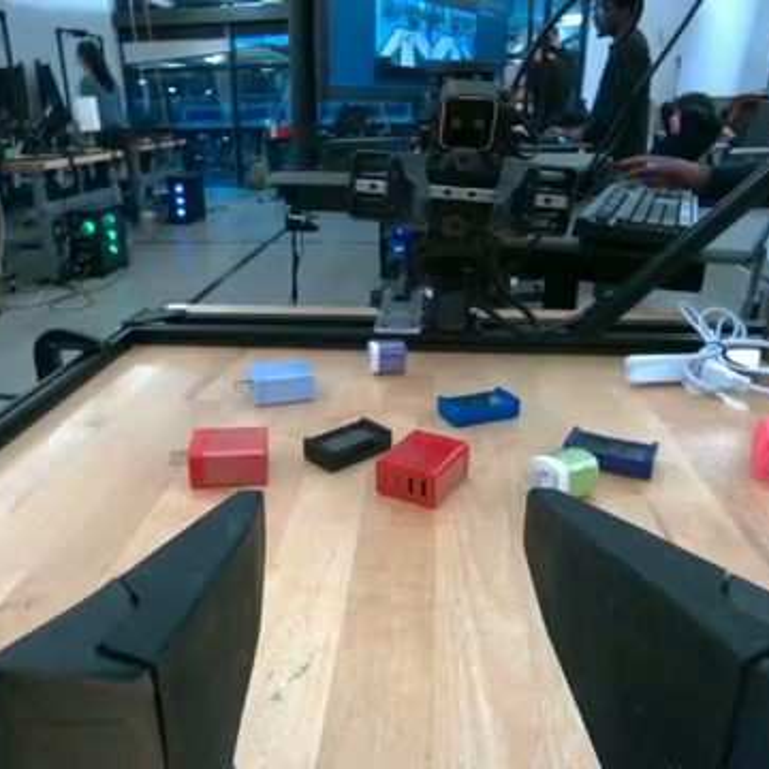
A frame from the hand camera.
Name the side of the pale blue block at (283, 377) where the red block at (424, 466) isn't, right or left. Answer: Left.
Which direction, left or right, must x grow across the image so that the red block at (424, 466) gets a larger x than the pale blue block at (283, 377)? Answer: Right.
